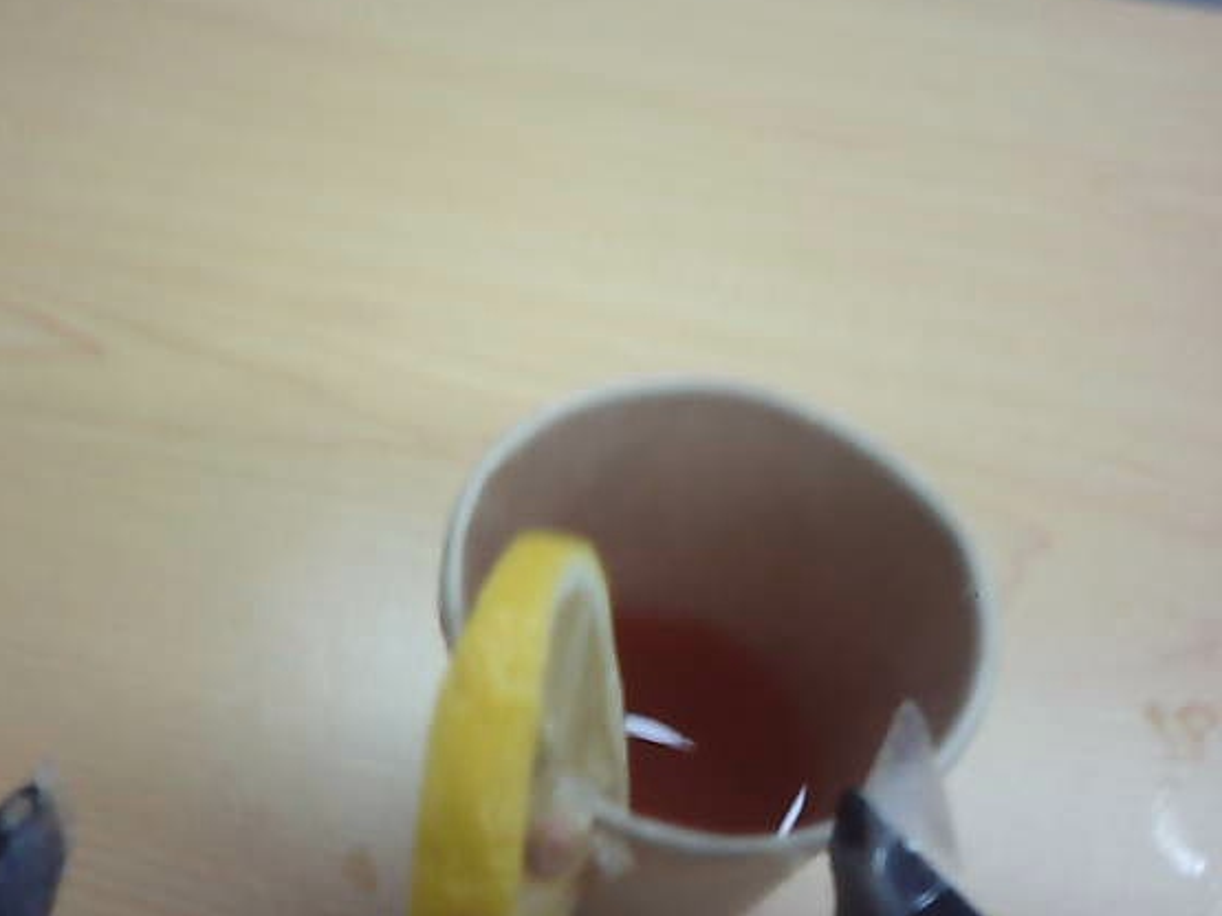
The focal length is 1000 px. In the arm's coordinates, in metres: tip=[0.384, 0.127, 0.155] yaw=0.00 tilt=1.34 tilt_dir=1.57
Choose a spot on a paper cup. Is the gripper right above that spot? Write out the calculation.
Paper cup: at (718, 617)
Going straight down, the gripper lands at: (438, 827)
Gap right in the image: about 0.044 m
Gap up in the image: about 0.072 m
Image right, in the arm's axes = (cos(yaw), sin(yaw)) = (cos(0.00), sin(0.00)) = (1.000, 0.000)
Image up, in the arm's axes = (-sin(yaw), cos(yaw)) = (0.000, 1.000)
Move = gap right * image right + gap up * image up = 0.044 * (1.000, 0.000) + 0.072 * (0.000, 1.000) = (0.044, 0.072) m
Goal = tip + move = (0.384, 0.127) + (0.044, 0.072) = (0.428, 0.199) m
Distance to move = sqrt(0.044^2 + 0.072^2) = 0.084 m
Lined up (within 0.02 m)? 0.084 >= 0.02, so no
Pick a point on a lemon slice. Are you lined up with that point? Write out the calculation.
Lemon slice: at (511, 743)
Going straight down, the gripper lands at: (438, 827)
Gap right in the image: about 0.007 m
Gap up in the image: about 0.004 m
Image right, in the arm's axes = (cos(yaw), sin(yaw)) = (cos(0.00), sin(0.00)) = (1.000, 0.000)
Image up, in the arm's axes = (-sin(yaw), cos(yaw)) = (0.000, 1.000)
Move = gap right * image right + gap up * image up = 0.007 * (1.000, 0.000) + 0.004 * (0.000, 1.000) = (0.007, 0.004) m
Goal = tip + move = (0.384, 0.127) + (0.007, 0.004) = (0.391, 0.131) m
Distance to move = sqrt(0.007^2 + 0.004^2) = 0.008 m
Lined up (within 0.02 m)? 0.008 < 0.02, so yes
